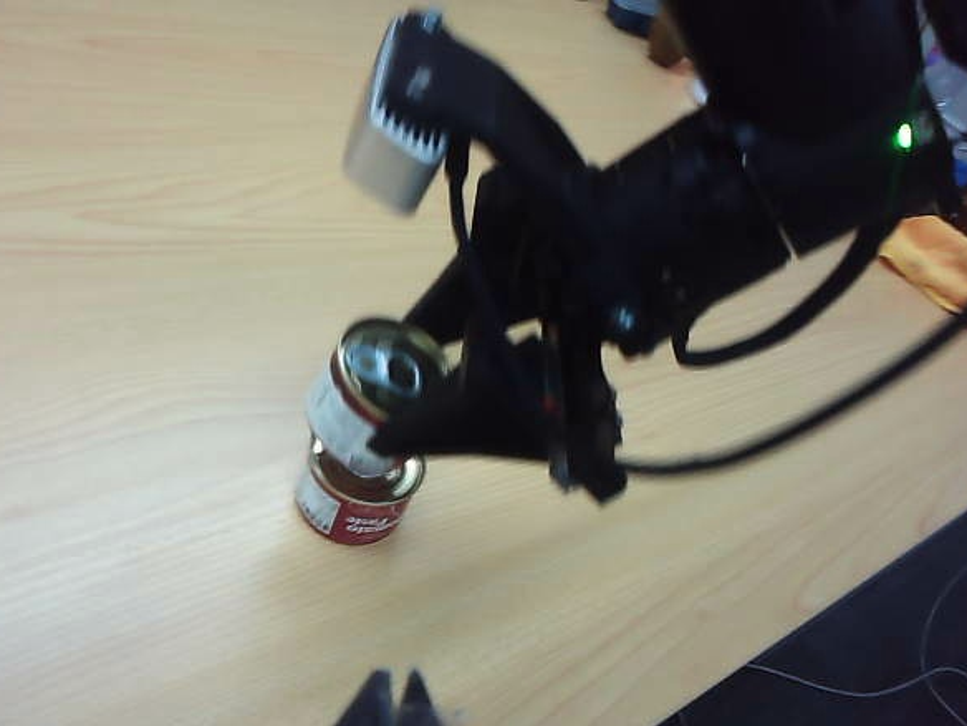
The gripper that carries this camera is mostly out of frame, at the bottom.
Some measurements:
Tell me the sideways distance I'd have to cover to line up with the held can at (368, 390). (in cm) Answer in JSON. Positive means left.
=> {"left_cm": 3.1}
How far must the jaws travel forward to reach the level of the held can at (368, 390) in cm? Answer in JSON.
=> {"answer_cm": 18.7}
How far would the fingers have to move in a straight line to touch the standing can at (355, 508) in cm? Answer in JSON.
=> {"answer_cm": 24.0}
